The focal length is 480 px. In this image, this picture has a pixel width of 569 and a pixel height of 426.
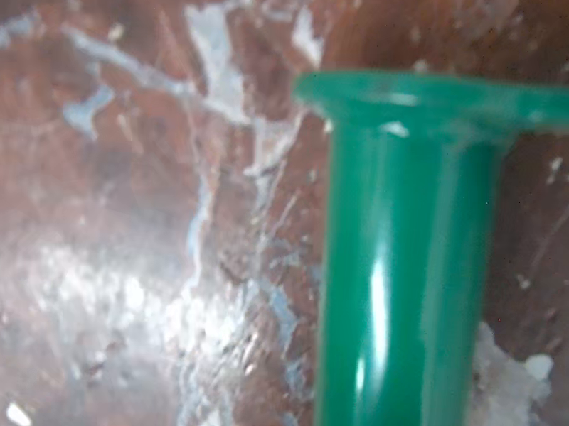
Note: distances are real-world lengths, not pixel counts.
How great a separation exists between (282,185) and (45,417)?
0.064m

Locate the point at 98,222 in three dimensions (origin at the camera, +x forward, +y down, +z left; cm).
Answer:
(9.2, 0.2, 3.2)

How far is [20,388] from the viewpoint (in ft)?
0.328

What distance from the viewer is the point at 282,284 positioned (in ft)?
0.285

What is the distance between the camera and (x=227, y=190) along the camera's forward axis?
86mm

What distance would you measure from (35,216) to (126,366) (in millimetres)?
30

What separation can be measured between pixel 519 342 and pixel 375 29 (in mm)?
57

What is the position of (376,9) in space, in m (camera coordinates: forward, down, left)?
(0.077, -0.030, -0.015)

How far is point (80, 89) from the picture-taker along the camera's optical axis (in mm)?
88

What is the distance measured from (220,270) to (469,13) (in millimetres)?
58

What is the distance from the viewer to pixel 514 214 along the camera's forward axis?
78 millimetres

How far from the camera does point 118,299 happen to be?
9.3 cm

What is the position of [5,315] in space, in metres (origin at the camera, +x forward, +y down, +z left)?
(0.098, 0.018, 0.050)

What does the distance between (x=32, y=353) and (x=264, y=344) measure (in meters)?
0.044

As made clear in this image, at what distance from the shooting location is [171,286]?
9.1 centimetres

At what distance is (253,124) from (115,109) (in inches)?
0.91

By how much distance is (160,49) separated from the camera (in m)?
0.085

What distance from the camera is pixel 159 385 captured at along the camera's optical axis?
9.5 centimetres
